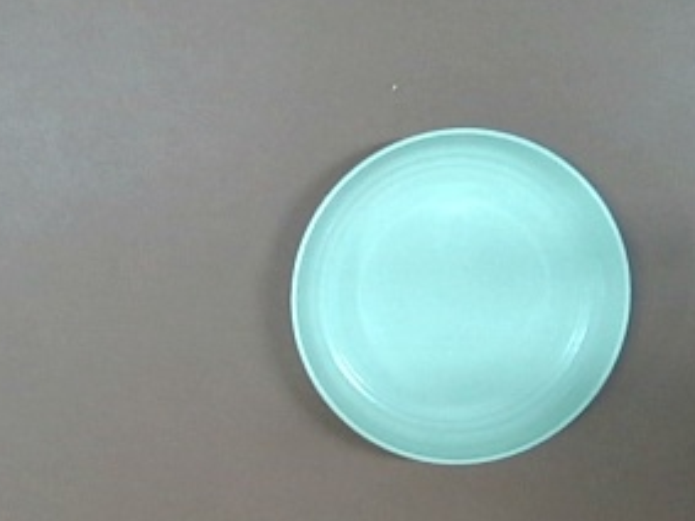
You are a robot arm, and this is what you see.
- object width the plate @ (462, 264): 18.6 centimetres
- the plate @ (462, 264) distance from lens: 53.7 centimetres
